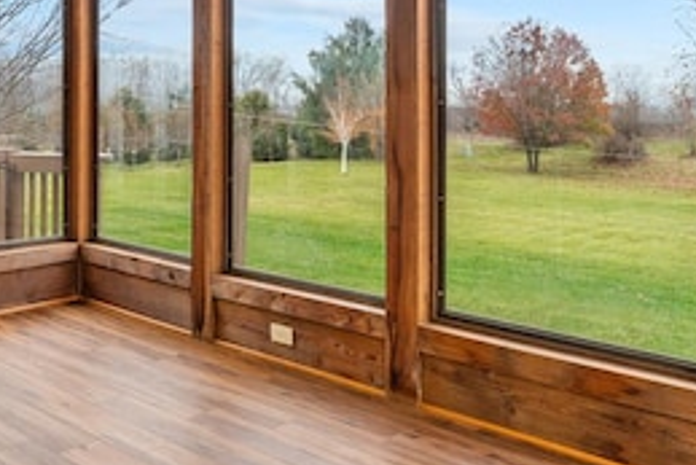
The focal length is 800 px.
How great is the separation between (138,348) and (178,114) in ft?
4.76

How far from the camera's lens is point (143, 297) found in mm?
4895

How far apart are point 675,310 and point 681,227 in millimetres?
306

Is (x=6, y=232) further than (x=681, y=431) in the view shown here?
Yes

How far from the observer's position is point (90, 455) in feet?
9.65

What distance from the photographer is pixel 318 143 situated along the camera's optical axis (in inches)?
166

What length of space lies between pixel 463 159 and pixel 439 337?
78 cm

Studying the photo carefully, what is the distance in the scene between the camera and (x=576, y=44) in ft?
11.5

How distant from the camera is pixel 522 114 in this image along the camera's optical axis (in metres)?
3.61

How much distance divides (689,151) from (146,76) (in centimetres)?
308

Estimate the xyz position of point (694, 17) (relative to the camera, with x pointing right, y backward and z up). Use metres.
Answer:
(1.19, -3.20, 0.78)

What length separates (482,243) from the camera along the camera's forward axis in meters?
3.70

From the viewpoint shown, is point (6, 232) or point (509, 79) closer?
point (509, 79)

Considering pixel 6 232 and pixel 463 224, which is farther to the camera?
pixel 6 232

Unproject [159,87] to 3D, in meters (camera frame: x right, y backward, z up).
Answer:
(-1.19, -4.88, 0.92)

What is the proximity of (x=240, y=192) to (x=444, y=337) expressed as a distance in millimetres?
1482

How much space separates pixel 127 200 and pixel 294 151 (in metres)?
1.41

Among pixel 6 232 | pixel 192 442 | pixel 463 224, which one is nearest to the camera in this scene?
pixel 192 442

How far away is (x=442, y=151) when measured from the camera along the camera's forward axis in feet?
12.3

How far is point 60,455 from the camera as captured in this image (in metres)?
2.91

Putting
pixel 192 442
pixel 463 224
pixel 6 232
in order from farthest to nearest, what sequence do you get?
pixel 6 232 > pixel 463 224 > pixel 192 442

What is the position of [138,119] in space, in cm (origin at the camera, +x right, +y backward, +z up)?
(-136, -498, 73)

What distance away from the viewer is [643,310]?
3375 mm
